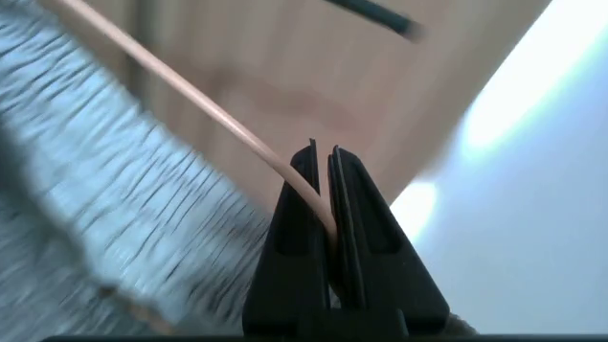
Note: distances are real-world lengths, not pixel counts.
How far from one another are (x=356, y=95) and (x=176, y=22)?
455 millimetres

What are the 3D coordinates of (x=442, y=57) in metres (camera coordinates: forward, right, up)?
(0.713, 0.317, 0.257)

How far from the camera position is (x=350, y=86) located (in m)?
0.810

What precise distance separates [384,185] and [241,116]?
0.463 m

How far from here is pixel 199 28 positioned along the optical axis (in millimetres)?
630

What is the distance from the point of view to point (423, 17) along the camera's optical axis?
66.6 centimetres

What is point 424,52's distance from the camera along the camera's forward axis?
71.3 cm

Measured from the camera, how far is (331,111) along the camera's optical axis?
0.858 meters

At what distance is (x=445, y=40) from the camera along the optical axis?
69.2cm

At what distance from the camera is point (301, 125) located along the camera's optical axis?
0.871 metres

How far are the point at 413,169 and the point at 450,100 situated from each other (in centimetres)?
22.2

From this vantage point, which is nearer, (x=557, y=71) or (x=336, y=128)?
(x=557, y=71)

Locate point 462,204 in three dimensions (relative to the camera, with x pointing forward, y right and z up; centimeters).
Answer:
(80.7, 41.0, -8.7)

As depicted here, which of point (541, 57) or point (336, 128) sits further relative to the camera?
point (336, 128)

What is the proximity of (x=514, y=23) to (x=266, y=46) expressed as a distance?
525 millimetres

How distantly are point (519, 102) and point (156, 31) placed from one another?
780mm

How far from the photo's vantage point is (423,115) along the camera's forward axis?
0.804 m

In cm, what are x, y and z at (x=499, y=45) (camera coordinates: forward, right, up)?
(67.7, 42.4, 27.2)

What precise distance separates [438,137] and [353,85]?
0.866 ft

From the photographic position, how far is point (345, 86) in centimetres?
80.8
